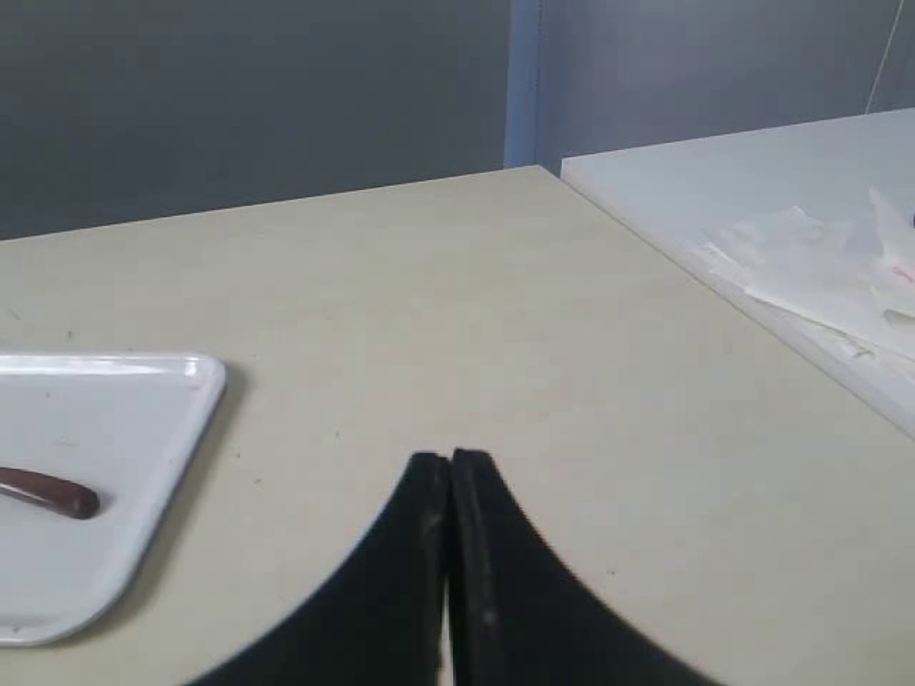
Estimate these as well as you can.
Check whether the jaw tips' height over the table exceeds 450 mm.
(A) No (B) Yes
A
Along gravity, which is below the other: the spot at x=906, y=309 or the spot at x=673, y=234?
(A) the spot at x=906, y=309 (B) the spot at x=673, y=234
B
